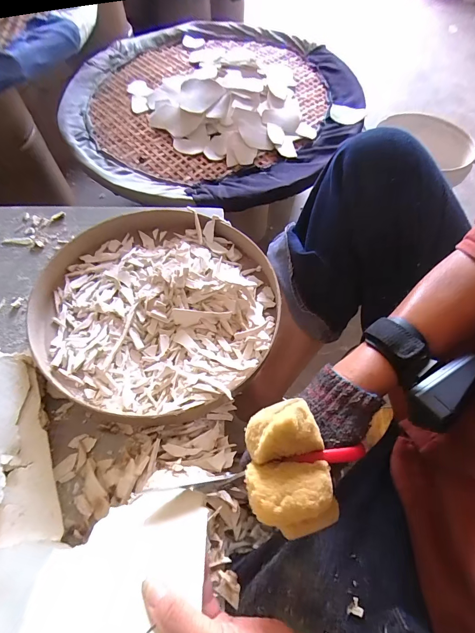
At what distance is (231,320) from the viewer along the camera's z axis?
0.412 metres

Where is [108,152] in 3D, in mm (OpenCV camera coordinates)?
(-351, -446, 876)

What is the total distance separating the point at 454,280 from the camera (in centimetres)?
27.4

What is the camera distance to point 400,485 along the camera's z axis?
0.317 meters

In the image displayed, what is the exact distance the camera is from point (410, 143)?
0.365 metres

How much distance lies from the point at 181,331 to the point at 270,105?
79.5 cm

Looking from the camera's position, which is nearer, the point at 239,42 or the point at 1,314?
the point at 1,314

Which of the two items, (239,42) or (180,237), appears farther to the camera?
(239,42)

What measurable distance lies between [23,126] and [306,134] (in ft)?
2.937

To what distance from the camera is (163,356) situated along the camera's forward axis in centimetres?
38.8

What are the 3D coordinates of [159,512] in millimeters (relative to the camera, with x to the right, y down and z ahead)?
(-62, 155, 255)

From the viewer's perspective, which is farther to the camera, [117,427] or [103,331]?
[103,331]

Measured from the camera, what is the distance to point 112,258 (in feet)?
1.538

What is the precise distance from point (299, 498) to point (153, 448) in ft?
0.570

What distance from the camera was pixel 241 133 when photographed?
33.42 inches

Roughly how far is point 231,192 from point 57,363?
1.878 feet

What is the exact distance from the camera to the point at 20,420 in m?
0.341

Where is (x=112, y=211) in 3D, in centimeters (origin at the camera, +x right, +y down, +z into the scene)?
(-21.2, -17.8, 54.6)

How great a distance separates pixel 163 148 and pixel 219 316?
67.9 centimetres

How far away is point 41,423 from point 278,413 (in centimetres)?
27.0

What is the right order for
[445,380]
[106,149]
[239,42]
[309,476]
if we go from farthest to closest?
[239,42]
[106,149]
[445,380]
[309,476]

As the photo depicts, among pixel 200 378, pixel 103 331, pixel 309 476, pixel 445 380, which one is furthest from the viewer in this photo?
pixel 103 331

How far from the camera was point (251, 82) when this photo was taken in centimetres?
91.8
